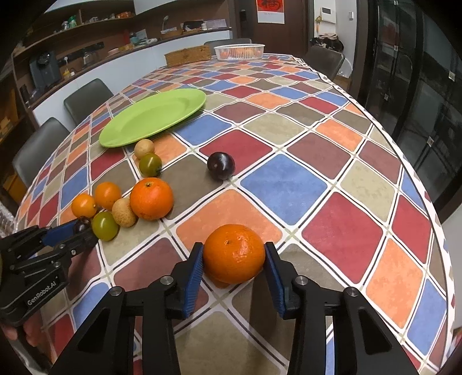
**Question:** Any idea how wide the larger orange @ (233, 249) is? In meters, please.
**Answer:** 0.037m

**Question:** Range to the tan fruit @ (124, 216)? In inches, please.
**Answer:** 5.4in

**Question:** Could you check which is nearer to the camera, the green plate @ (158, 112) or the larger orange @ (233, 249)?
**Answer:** the larger orange

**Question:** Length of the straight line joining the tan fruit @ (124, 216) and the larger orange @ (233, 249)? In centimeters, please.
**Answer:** 10.6cm

